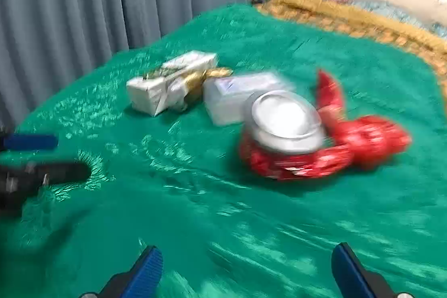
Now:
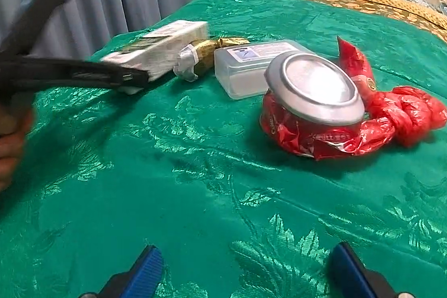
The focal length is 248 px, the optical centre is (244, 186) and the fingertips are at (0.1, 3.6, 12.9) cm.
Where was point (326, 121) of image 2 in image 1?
[285, 151]
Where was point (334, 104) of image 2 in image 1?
[293, 137]
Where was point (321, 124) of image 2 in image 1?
[281, 154]
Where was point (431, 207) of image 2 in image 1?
[382, 221]
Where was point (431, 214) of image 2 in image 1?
[381, 228]
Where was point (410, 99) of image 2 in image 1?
[373, 127]
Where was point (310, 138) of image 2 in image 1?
[274, 164]
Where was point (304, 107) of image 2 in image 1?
[268, 139]
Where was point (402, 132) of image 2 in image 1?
[359, 157]
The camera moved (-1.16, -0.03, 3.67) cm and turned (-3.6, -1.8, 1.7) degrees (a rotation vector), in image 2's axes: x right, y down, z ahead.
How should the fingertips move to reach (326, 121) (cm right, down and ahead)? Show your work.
Same point in image 1: (285, 151)
Lens distortion: too large to triangulate
Depth ≈ 12.5 cm
Right of the camera ≈ 4.4 cm
Down from the camera ≈ -3.5 cm
Offset = (right, down, depth) − fingertips = (4.4, -3.5, 12.5) − (0.1, 3.6, 12.9) = (4.3, -7.1, -0.4) cm
Would the fingertips close on that exact spot? no
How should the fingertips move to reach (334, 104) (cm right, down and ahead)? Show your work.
Same point in image 1: (293, 137)
Lens distortion: too large to triangulate
Depth ≈ 12.6 cm
Right of the camera ≈ 5.0 cm
Down from the camera ≈ -4.5 cm
Offset = (right, down, depth) − fingertips = (5.0, -4.5, 12.6) − (0.1, 3.6, 12.9) = (4.9, -8.1, -0.3) cm
Would the fingertips close on that exact spot? no
